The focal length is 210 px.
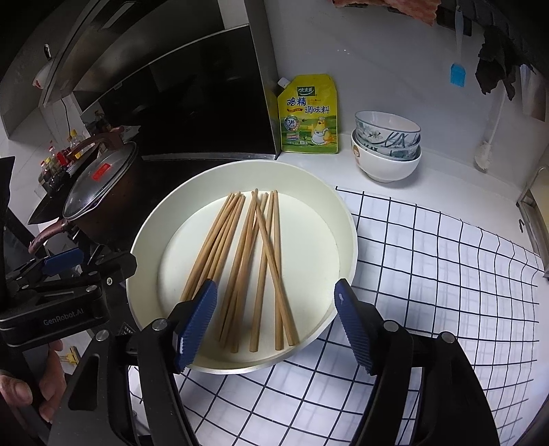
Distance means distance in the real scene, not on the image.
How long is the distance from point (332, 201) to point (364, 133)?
141mm

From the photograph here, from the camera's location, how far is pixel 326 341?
222 mm

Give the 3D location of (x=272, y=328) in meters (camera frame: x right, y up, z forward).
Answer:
(-0.004, -0.105, 0.218)

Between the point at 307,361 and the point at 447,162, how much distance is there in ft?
1.57

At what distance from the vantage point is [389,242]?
28.3cm

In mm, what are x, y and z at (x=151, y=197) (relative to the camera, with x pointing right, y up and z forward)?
(-225, 65, 329)

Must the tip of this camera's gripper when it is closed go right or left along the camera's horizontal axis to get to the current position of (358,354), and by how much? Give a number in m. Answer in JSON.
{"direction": "right", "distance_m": 0.034}

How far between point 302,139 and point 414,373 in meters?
0.46

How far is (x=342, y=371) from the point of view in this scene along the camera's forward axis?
0.644 feet

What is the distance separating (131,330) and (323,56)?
1.929 feet

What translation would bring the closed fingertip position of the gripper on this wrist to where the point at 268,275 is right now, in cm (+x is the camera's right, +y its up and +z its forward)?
(-1.0, -1.5, 13.1)

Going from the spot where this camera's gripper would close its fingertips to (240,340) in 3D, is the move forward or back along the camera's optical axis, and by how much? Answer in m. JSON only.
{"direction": "forward", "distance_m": 0.086}

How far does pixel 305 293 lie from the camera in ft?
0.78

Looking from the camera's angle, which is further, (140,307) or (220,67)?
(220,67)

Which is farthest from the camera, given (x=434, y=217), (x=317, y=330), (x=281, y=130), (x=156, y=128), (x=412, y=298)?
(x=156, y=128)

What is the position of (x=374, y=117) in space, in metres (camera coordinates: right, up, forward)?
(0.182, 0.214, 0.314)

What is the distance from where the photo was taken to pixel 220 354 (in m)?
0.20

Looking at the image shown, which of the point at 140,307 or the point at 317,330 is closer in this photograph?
the point at 317,330

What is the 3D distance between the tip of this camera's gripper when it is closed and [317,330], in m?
0.06

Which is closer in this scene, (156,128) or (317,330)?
(317,330)

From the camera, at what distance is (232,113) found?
0.38 metres

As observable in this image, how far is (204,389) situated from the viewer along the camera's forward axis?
197 millimetres

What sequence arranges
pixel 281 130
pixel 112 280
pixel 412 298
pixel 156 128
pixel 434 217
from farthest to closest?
pixel 156 128
pixel 281 130
pixel 434 217
pixel 412 298
pixel 112 280

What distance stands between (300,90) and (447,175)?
38.1cm

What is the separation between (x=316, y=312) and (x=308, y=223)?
126mm

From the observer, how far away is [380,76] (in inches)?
10.98

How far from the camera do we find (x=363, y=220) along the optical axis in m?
0.31
